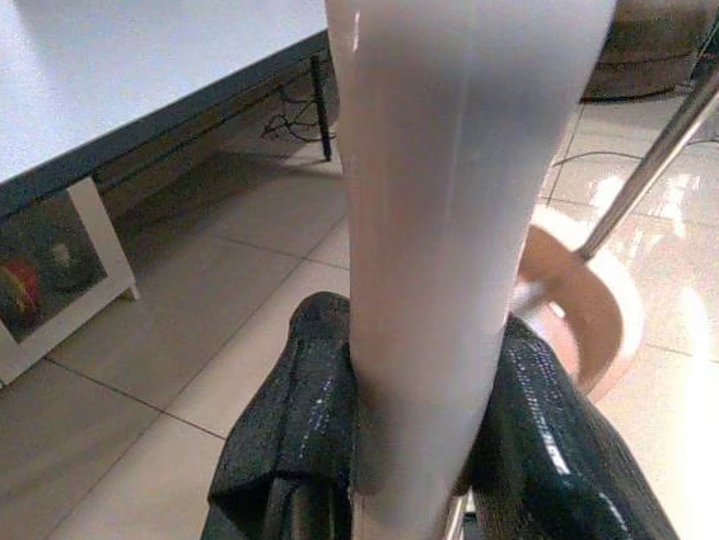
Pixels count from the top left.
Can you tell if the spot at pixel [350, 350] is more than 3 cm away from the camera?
yep
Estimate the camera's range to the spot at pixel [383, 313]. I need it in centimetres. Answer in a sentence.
The spot at pixel [383, 313] appears at a camera distance of 6.1 cm.
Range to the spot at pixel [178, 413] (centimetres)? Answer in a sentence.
In camera coordinates, the spot at pixel [178, 413] has a depth of 93.1 cm.
